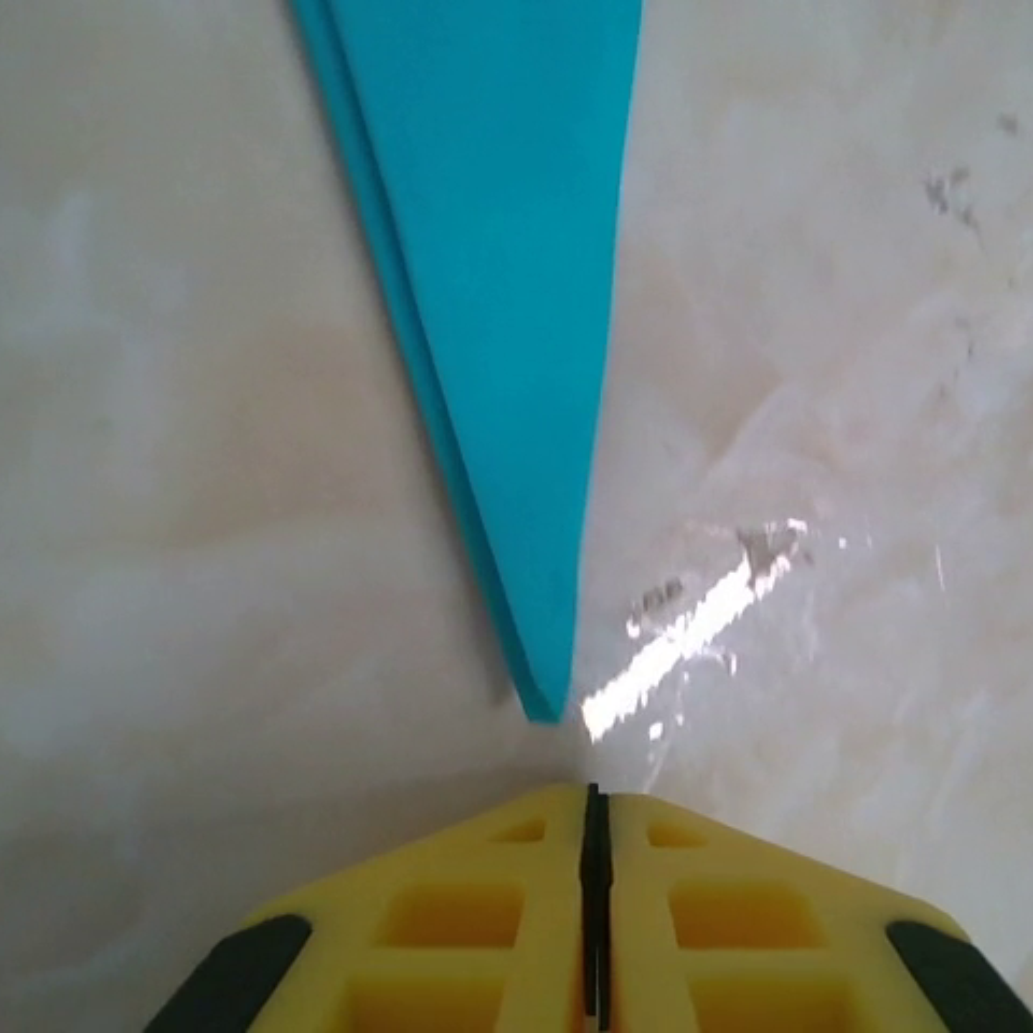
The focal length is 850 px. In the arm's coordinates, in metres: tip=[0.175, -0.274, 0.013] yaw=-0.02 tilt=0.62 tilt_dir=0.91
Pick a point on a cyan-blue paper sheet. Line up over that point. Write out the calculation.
Cyan-blue paper sheet: at (474, 108)
Spot straight below the gripper: (592, 826)
Gap right in the image ≈ -0.015 m
Gap up in the image ≈ 0.079 m
Image right, in the arm's axes = (cos(yaw), sin(yaw)) = (cos(-0.02), sin(-0.02)) = (1.000, -0.020)
Image up, in the arm's axes = (-sin(yaw), cos(yaw)) = (0.020, 1.000)
Move = gap right × image right + gap up × image up = -0.015 × (1.000, -0.020) + 0.079 × (0.020, 1.000) = (-0.013, 0.079) m
Target = tip + move = (0.175, -0.274) + (-0.013, 0.079) = (0.162, -0.195) m
Length of the move = √((-0.013)² + 0.079²) = 0.080 m
Lined up before the move (within 0.02 m)? 0.080 ≥ 0.02, so no
